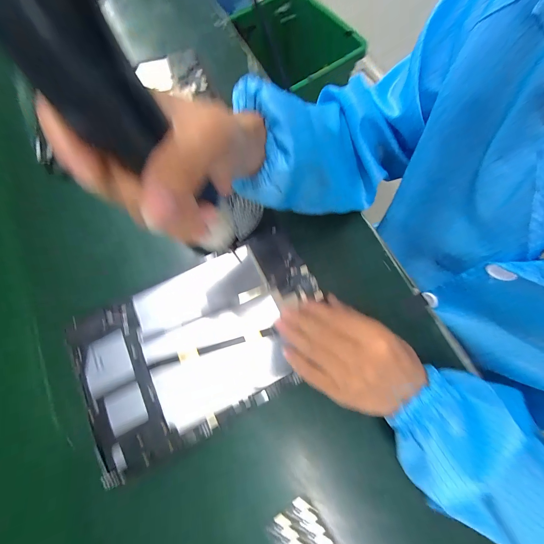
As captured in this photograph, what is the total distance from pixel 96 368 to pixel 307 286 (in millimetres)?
216

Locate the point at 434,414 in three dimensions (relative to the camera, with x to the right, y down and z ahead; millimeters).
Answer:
(129, 112, 210)

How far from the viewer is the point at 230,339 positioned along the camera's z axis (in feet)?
0.85

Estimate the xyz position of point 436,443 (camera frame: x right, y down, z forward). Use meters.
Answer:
(0.122, 0.126, 0.196)

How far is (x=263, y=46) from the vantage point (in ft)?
2.41

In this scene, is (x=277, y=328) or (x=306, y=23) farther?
(x=306, y=23)

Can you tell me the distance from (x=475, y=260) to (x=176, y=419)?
303mm

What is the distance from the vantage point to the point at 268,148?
203mm

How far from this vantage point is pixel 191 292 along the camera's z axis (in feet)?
0.88

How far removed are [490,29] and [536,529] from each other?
0.35 m

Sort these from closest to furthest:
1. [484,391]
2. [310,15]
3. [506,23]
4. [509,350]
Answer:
[506,23] → [484,391] → [509,350] → [310,15]

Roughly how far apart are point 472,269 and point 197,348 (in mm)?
268

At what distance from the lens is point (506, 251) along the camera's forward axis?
0.21 metres

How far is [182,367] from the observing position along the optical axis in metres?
0.25

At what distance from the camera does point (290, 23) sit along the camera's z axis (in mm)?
721

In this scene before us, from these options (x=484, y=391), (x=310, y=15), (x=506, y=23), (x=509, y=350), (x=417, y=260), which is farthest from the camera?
(x=310, y=15)

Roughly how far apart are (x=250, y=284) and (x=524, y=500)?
0.877 ft

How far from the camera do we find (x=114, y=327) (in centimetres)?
25.8

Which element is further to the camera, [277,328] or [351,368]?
[277,328]

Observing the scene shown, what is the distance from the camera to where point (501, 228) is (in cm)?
20.5

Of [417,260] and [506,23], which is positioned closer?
[506,23]

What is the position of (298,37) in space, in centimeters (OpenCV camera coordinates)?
(7.6, -68.1, 76.8)

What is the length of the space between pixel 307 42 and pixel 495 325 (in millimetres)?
927
